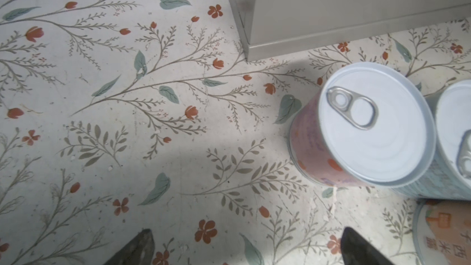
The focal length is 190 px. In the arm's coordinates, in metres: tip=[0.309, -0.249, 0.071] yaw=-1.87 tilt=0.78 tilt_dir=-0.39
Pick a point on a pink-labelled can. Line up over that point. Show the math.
Pink-labelled can: at (363, 130)
Where the gripper would land: (238, 224)
Error right in the picture ≈ 0.072 m
Error up in the picture ≈ 0.055 m
Picture right, in the arm's axes = (cos(yaw), sin(yaw)) = (cos(-1.87), sin(-1.87)) = (-0.295, -0.956)
Picture up, in the arm's axes = (-sin(yaw), cos(yaw)) = (0.956, -0.295)
Move = error right × picture right + error up × picture up = 0.072 × (-0.295, -0.956) + 0.055 × (0.956, -0.295) = (0.031, -0.085) m
Goal = tip + move = (0.309, -0.249) + (0.031, -0.085) = (0.340, -0.334) m
Distance to move = √(0.031² + (-0.085)²) = 0.090 m
Lined up before the move (within 0.02 m)? 0.090 ≥ 0.02, so no
